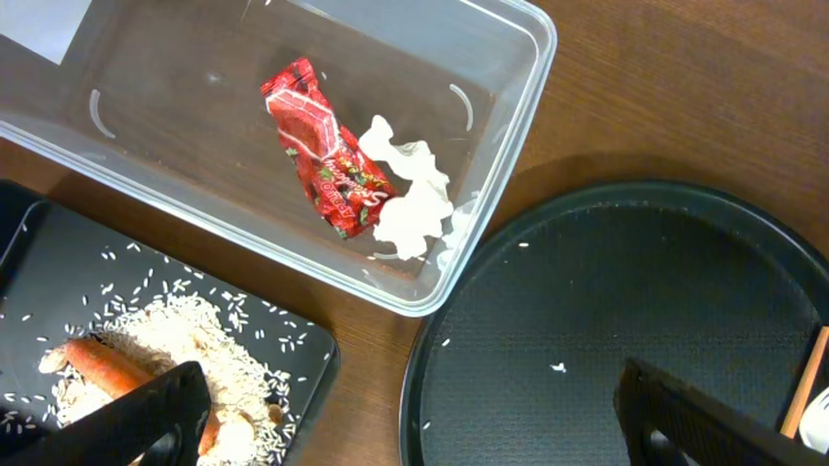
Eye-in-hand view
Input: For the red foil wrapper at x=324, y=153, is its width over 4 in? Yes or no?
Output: No.
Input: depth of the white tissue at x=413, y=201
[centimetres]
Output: 29.1 cm.
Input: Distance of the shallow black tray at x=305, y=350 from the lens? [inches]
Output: 12.3 in.
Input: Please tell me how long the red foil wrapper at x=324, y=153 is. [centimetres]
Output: 13.1 cm.
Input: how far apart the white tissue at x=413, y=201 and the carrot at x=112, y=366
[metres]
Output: 0.240 m.
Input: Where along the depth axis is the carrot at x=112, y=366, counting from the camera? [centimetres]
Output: 29.0 cm.
